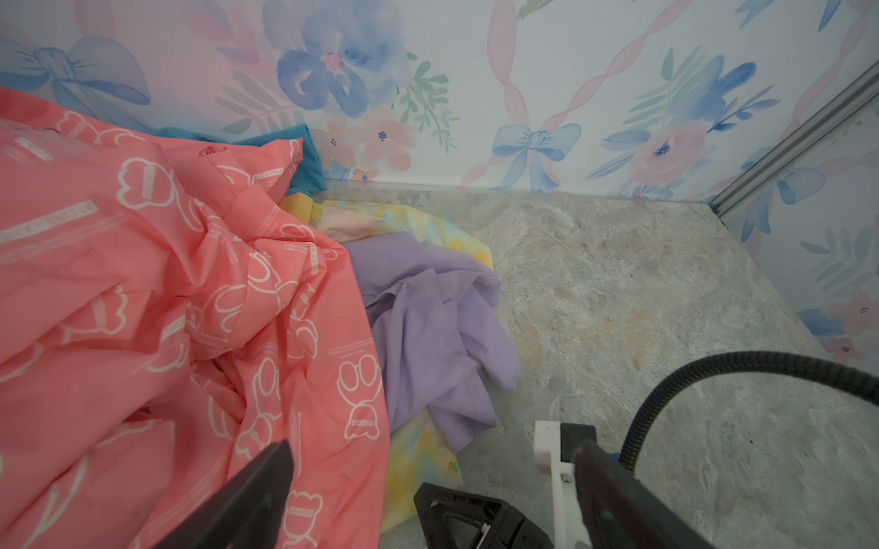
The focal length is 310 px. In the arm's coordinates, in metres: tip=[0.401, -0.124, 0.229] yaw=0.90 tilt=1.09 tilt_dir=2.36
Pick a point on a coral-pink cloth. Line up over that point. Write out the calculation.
Coral-pink cloth: pixel (187, 347)
Spot straight below the gripper: (381, 494)
Offset right in the picture ~ -0.122 m
Offset up in the picture ~ 0.060 m
Picture right, in the arm's axes = (cos(yaw), sin(yaw)) = (cos(0.90), sin(0.90)) = (0.622, 0.783)
Picture up, in the arm's axes = (-sin(yaw), cos(yaw)) = (-0.783, 0.622)
Move = offset right * picture right + offset up * picture up = -0.122 * (0.622, 0.783) + 0.060 * (-0.783, 0.622) = (-0.123, -0.058) m
Target = tip + move = (0.401, -0.124) + (-0.123, -0.058) = (0.278, -0.182) m
Length of the move = sqrt((-0.123)**2 + (-0.058)**2) = 0.136 m
Already lined up (within 0.02 m)? 0.136 >= 0.02, so no
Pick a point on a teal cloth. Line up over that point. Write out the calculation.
Teal cloth: pixel (306, 181)
Spot straight below the gripper: (381, 494)
Offset right in the picture ~ -0.129 m
Offset up in the picture ~ 0.334 m
Picture right, in the arm's axes = (cos(yaw), sin(yaw)) = (cos(0.90), sin(0.90)) = (0.622, 0.783)
Picture up, in the arm's axes = (-sin(yaw), cos(yaw)) = (-0.783, 0.622)
Move = offset right * picture right + offset up * picture up = -0.129 * (0.622, 0.783) + 0.334 * (-0.783, 0.622) = (-0.342, 0.107) m
Target = tip + move = (0.401, -0.124) + (-0.342, 0.107) = (0.059, -0.017) m
Length of the move = sqrt((-0.342)**2 + 0.107**2) = 0.358 m
Already lined up (within 0.02 m)? 0.358 >= 0.02, so no
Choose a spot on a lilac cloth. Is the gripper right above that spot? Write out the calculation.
Lilac cloth: pixel (431, 294)
Spot straight below the gripper: (381, 494)
Offset right in the picture ~ 0.036 m
Offset up in the picture ~ 0.161 m
Picture right, in the arm's axes = (cos(yaw), sin(yaw)) = (cos(0.90), sin(0.90)) = (0.622, 0.783)
Picture up, in the arm's axes = (-sin(yaw), cos(yaw)) = (-0.783, 0.622)
Move = offset right * picture right + offset up * picture up = 0.036 * (0.622, 0.783) + 0.161 * (-0.783, 0.622) = (-0.104, 0.128) m
Target = tip + move = (0.401, -0.124) + (-0.104, 0.128) = (0.297, 0.004) m
Length of the move = sqrt((-0.104)**2 + 0.128**2) = 0.165 m
Lined up (within 0.02 m)? 0.165 >= 0.02, so no
